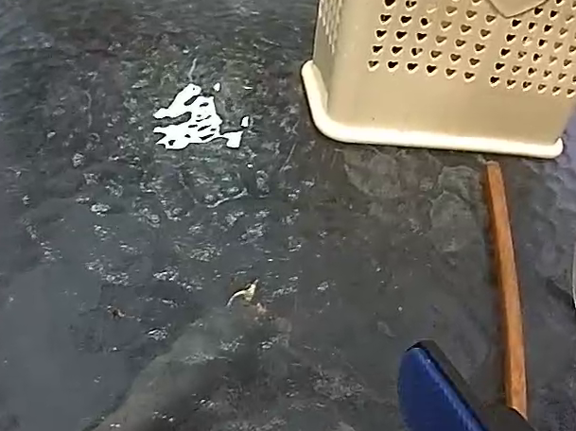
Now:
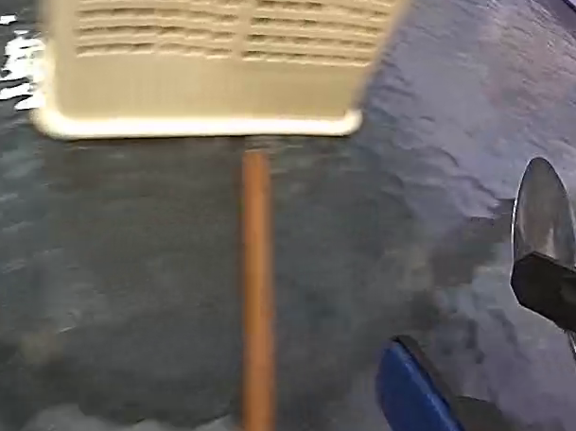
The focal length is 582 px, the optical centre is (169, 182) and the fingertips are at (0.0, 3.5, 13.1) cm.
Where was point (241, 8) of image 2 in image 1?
[491, 40]
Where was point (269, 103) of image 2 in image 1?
[497, 124]
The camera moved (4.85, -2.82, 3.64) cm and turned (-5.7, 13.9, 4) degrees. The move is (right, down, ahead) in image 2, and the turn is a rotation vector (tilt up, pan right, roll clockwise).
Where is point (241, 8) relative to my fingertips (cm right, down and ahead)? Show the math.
Same point in image 1: (491, 40)
Lens distortion: too large to triangulate
Estimated depth ≈ 18.4 cm
Right of the camera ≈ 2.4 cm
Down from the camera ≈ -5.7 cm
From the fingertips = (right, down, depth) − fingertips = (2.4, -5.7, 18.4) − (0.0, 3.5, 13.1) = (2.4, -9.2, 5.3) cm
Between the fingers? no
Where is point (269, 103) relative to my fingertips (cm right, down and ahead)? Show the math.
Same point in image 1: (497, 124)
Lens distortion: too large to triangulate
Estimated depth ≈ 22.3 cm
Right of the camera = (x − centre x) × depth ÷ focal length = (269 − 169) × 22.3 ÷ 582 = 3.8 cm
Down from the camera = (y − centre y) × depth ÷ focal length = (103 − 182) × 22.3 ÷ 582 = -3.0 cm
From the fingertips = (right, down, depth) − fingertips = (3.8, -3.0, 22.3) − (0.0, 3.5, 13.1) = (3.8, -6.5, 9.2) cm
Between the fingers? no
